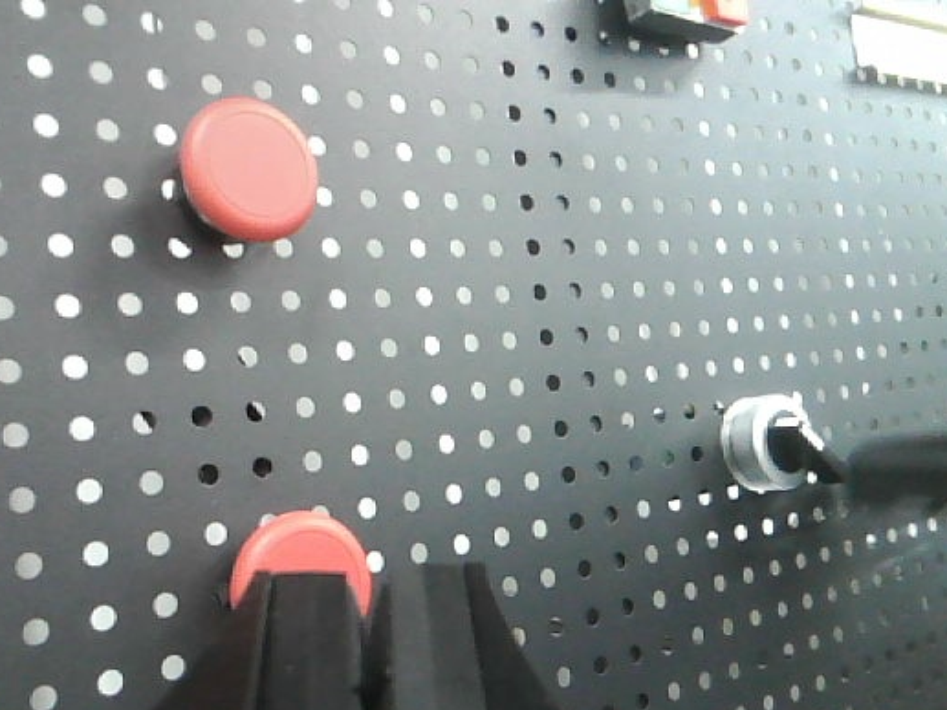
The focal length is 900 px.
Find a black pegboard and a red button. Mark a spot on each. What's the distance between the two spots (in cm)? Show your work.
Black pegboard: at (625, 313), depth ≈ 32.6 cm
Red button: at (299, 557), depth ≈ 23.1 cm
Offset in the image plane ≈ 13.1 cm
Depth offset = 32.6 − 23.1 = 9.5 cm
Total distance = √(offset in the image plane² + depth offset²) = √(13.1² + 9.5²) = 16.2 cm
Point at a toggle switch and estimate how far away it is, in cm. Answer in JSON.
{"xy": [766, 443], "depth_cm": 33.3}
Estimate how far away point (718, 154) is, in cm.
36.3
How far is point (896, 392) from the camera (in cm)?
40.6
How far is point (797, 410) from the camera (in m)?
0.339
